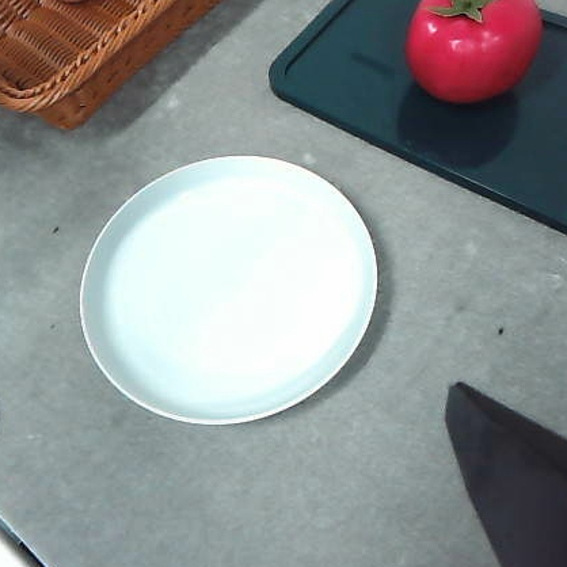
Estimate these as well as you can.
Question: What would you say the width of the light grey plate is? (in millimeters) Use a full sentence.
Answer: Measured across, the light grey plate comes to 185 mm.

Question: Nearer to camera: the wicker basket, or the glossy red tomato? Use a full sentence.
Answer: Checking the wicker basket against the glossy red tomato, the one with less depth is the glossy red tomato.

